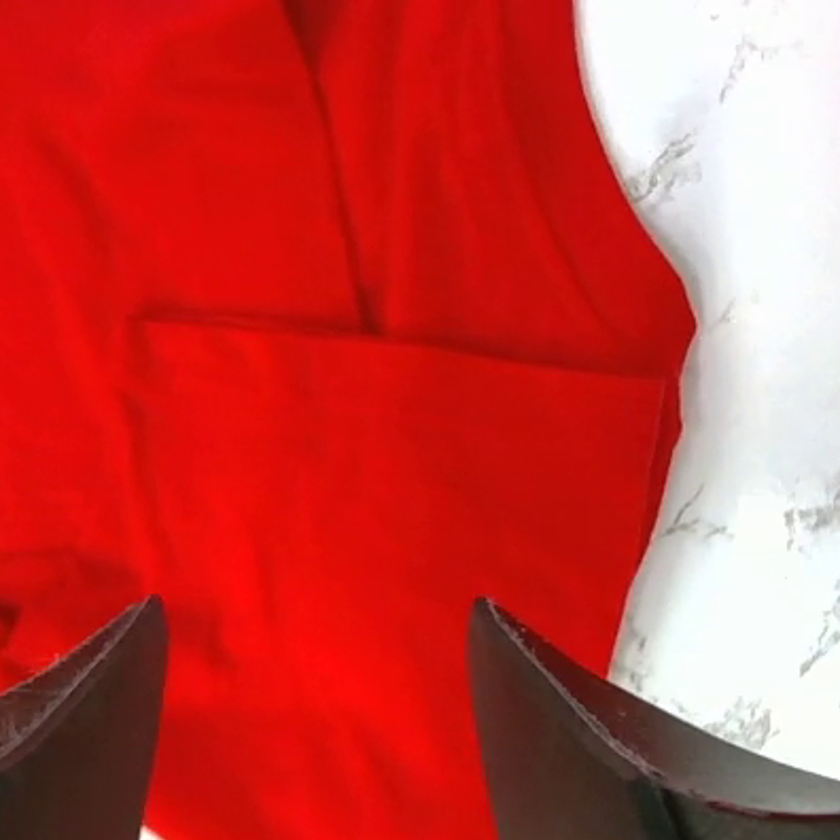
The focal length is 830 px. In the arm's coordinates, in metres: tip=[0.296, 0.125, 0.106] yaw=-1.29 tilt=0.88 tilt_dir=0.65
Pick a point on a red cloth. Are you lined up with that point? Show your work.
Red cloth: at (259, 312)
Spot straight below the gripper: (442, 567)
Offset right in the image ≈ -0.056 m
Offset up in the image ≈ 0.073 m
Image right, in the arm's axes = (cos(yaw), sin(yaw)) = (cos(-1.29), sin(-1.29)) = (0.277, -0.961)
Image up, in the arm's axes = (-sin(yaw), cos(yaw)) = (0.961, 0.277)
Move = offset right × image right + offset up × image up = -0.056 × (0.277, -0.961) + 0.073 × (0.961, 0.277) = (0.055, 0.074) m
Target = tip + move = (0.296, 0.125) + (0.055, 0.074) = (0.351, 0.199) m
Length of the move = √(0.055² + 0.074²) = 0.092 m
Lined up (within 0.02 m)? 0.092 ≥ 0.02, so no
